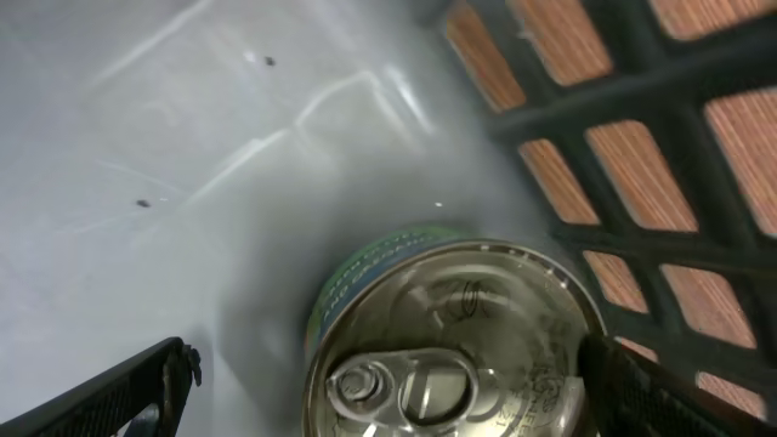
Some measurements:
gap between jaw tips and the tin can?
0.021 meters
